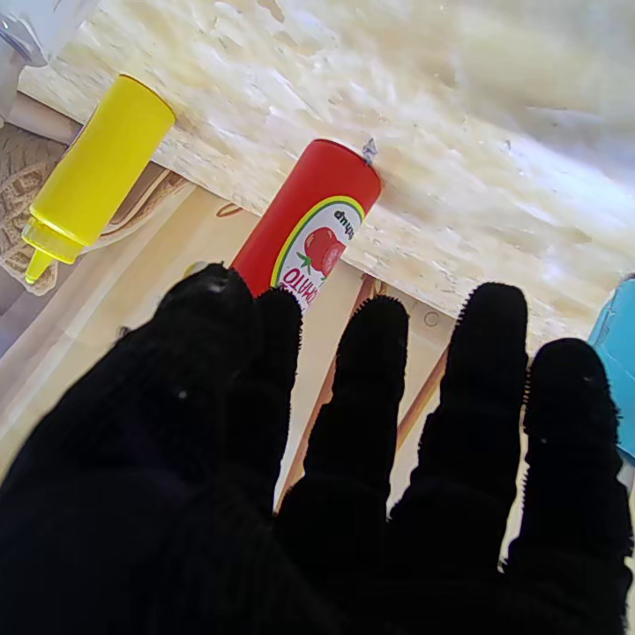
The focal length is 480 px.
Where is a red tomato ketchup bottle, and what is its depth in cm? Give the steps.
Pixel: (328, 195)
Opposite edges: (272, 203), (344, 249)
Size in the image = √((344 − 272)² + (249 − 203)²) = 85 px
Physical size ≈ 4.3 cm
Distance = focal length × physical size / size in the image = 480 × 4.3 / 85 = 24.3 cm
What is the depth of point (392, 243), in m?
0.337
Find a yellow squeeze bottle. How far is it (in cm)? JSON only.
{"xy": [108, 155], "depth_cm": 32.7}
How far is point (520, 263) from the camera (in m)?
0.246
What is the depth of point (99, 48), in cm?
30.5
